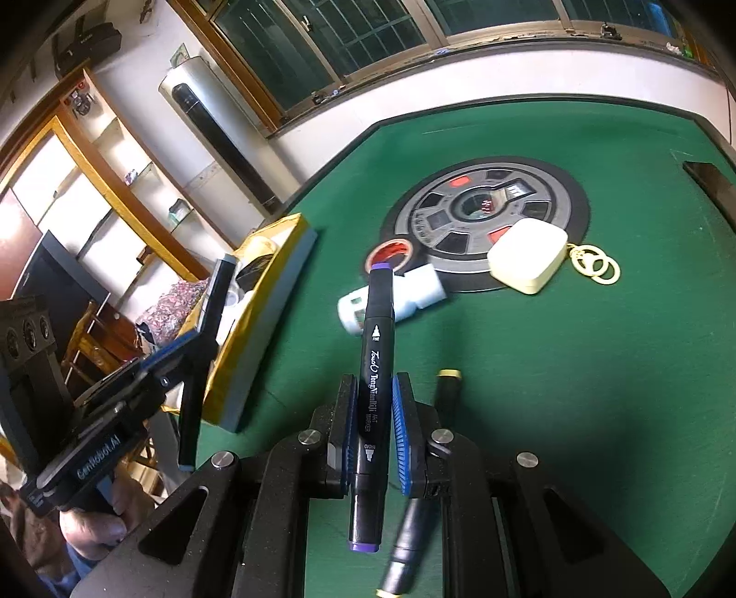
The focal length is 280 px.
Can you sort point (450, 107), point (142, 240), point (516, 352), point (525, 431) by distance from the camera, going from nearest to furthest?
point (525, 431), point (516, 352), point (450, 107), point (142, 240)

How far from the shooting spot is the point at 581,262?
168 millimetres

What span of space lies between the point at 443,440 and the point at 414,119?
71.3cm

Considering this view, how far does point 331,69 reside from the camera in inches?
45.15

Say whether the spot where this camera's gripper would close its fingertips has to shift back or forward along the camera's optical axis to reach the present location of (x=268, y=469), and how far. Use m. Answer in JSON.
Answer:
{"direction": "back", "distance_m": 0.067}

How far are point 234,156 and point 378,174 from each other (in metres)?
1.535

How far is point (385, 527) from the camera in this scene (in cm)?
13.2

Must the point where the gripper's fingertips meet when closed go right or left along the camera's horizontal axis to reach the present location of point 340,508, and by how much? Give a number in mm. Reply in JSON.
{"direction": "left", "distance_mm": 21}

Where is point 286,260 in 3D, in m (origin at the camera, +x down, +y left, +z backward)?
(-0.061, 0.100, -0.324)

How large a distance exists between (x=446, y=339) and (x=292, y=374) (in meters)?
0.141

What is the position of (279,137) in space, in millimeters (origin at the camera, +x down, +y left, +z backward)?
(-1246, 644, -1670)

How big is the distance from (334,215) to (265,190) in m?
1.562

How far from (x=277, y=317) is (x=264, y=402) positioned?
0.329ft

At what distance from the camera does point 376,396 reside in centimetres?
11.6

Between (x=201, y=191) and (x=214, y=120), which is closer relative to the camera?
(x=214, y=120)

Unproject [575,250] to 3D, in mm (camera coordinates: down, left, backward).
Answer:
(-46, -156, -170)

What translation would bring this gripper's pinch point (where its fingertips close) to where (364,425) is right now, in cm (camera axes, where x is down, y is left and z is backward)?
(1.0, 0.4, 1.8)

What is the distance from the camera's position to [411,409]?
0.307 ft

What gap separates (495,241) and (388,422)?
185 mm

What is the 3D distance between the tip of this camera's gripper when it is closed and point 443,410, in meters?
0.053

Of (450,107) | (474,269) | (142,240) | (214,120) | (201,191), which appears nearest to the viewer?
(474,269)

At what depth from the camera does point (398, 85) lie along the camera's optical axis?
1044mm

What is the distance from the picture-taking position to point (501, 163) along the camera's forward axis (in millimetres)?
291

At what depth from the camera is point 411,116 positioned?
578 mm

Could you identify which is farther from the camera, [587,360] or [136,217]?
[136,217]

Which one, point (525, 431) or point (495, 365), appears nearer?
point (525, 431)

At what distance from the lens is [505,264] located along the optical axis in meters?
0.180
